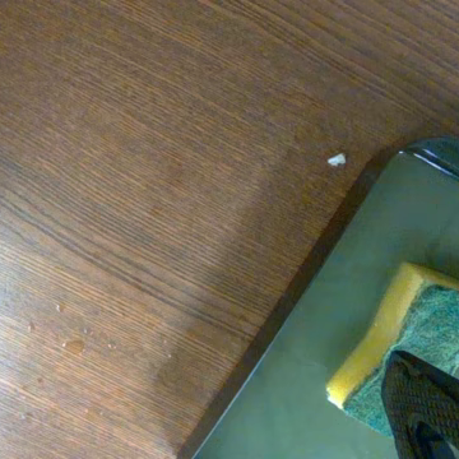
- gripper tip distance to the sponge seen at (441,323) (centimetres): 18.6
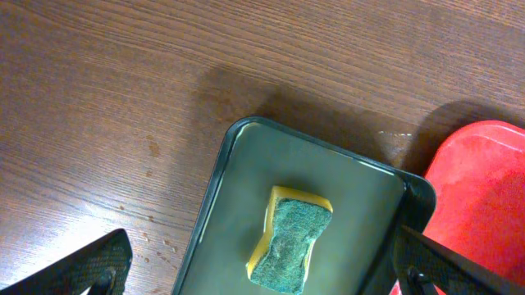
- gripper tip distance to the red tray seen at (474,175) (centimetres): 26.8
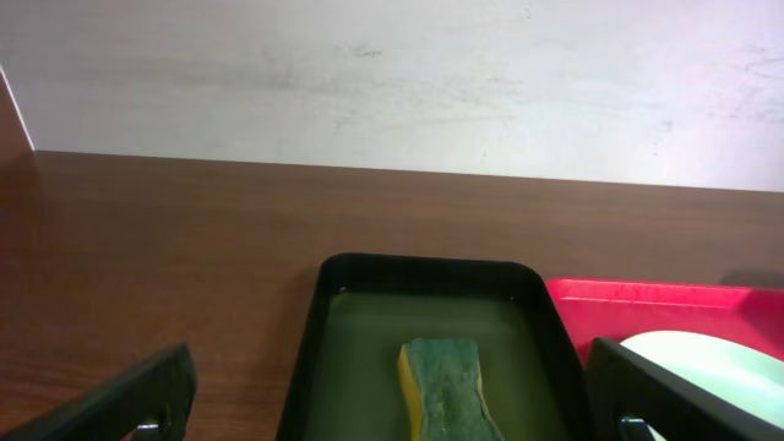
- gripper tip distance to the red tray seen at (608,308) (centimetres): 34.3
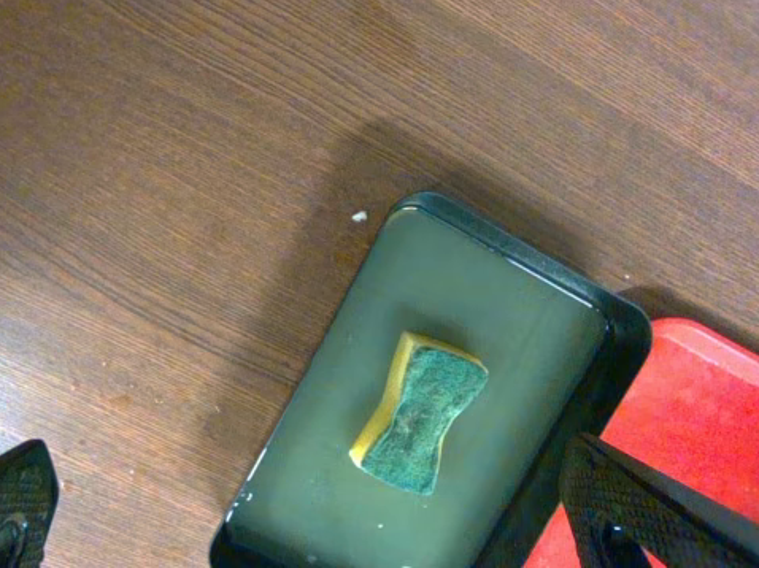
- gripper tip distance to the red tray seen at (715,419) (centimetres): 40.7
